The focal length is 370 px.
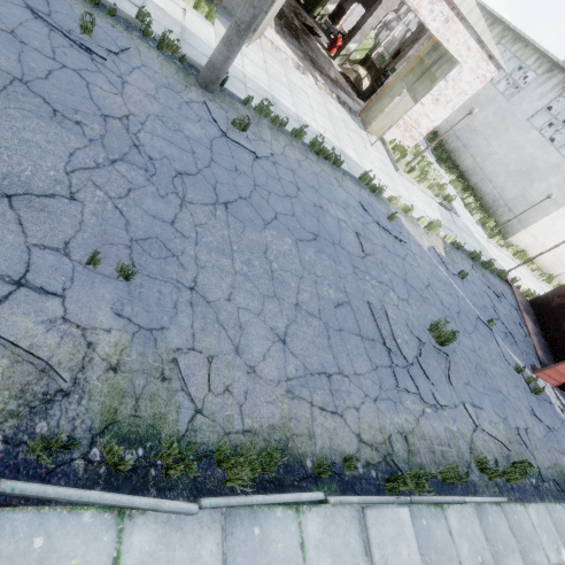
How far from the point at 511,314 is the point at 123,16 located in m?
16.2

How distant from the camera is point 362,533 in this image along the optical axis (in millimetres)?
4647

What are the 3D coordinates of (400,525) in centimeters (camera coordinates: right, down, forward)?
(153, 320, 504)

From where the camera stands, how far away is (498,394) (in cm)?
990

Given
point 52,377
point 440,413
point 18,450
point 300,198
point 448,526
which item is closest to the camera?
point 18,450

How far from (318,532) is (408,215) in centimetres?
1133

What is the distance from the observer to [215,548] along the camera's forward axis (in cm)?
342

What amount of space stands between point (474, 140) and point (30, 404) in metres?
31.3

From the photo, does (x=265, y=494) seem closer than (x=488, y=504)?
Yes

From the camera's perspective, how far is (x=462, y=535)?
5.90 metres

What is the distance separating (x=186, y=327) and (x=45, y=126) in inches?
130

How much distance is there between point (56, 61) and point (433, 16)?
1405 centimetres

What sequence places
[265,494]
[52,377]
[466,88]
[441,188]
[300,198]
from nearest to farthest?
1. [52,377]
2. [265,494]
3. [300,198]
4. [466,88]
5. [441,188]

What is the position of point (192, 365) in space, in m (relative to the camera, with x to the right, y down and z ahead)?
(-1.05, 0.96, 4.21)

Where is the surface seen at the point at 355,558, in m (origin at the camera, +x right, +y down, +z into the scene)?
(0.83, 3.19, 4.39)

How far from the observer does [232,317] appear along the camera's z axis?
16.7 feet

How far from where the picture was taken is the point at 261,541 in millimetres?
3747

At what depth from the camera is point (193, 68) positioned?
8495 millimetres

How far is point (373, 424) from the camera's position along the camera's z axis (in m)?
5.91

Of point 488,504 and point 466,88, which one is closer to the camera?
point 488,504

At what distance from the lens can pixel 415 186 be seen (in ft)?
54.3

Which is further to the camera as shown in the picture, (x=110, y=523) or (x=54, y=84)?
(x=54, y=84)

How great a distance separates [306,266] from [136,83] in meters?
4.68
